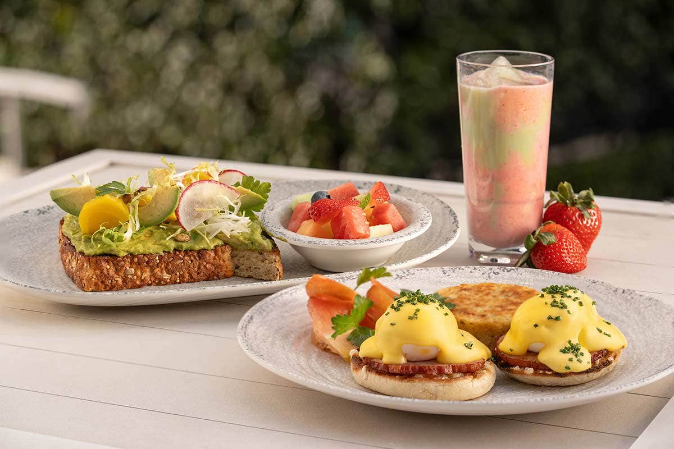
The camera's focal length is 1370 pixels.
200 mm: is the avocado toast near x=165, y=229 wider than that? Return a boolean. False
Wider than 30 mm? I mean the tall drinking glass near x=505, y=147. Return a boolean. True
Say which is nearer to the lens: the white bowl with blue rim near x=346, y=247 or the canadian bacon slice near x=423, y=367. The canadian bacon slice, it seems.
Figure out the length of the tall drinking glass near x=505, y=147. 158 mm, roughly.
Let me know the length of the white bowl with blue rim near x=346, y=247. My estimate is 118 mm.
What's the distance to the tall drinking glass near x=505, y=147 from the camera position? The camera is 1013 mm from the tall drinking glass near x=505, y=147.
